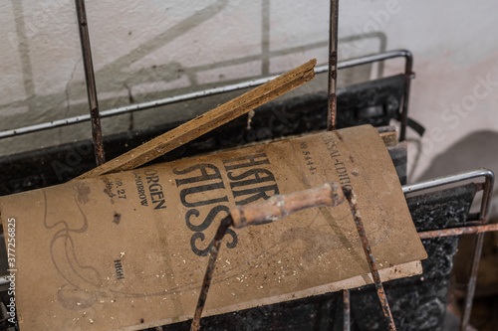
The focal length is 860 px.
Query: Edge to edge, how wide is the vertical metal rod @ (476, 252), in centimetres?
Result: 0.6 cm
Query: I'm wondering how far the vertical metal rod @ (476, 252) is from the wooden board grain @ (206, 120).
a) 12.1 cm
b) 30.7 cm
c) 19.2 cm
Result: b
